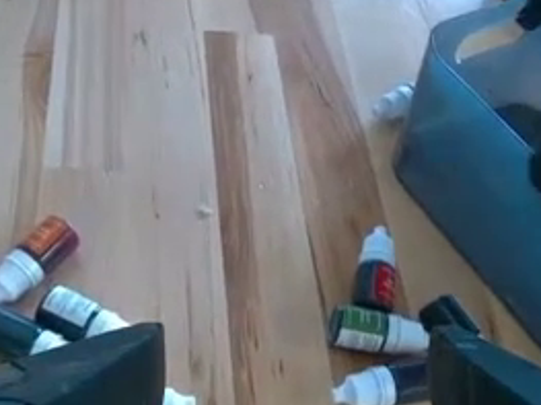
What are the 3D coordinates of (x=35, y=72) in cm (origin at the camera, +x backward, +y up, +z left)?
(-36.6, 7.1, 13.0)

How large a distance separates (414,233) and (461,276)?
32mm

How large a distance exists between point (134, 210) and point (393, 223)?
0.435ft

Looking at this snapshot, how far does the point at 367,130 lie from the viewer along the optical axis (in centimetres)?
38.8

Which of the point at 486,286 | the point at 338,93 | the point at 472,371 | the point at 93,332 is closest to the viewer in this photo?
the point at 472,371

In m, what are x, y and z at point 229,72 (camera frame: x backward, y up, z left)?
(-0.395, 0.076, 0.025)

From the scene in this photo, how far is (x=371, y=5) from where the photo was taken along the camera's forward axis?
1.519ft

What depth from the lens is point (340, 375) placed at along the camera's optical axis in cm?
29.1

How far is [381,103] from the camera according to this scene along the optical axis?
39.0cm

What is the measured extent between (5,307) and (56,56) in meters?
0.162

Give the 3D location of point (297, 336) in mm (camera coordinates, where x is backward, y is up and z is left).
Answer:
(-298, -60, -12)

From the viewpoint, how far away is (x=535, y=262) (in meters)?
0.301

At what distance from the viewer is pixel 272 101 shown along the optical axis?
1.272 ft

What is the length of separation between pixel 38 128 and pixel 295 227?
0.467ft

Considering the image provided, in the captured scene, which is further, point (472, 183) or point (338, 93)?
point (338, 93)

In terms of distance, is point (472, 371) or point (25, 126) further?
point (25, 126)

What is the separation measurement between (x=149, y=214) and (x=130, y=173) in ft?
0.088

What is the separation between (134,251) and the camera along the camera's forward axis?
0.309 m

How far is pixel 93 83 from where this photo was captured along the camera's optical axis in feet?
1.214

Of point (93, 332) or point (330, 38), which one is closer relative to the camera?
point (93, 332)

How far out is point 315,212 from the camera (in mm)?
344

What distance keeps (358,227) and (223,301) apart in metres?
0.085

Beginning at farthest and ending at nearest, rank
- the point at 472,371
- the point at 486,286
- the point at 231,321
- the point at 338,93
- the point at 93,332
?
1. the point at 338,93
2. the point at 486,286
3. the point at 231,321
4. the point at 93,332
5. the point at 472,371
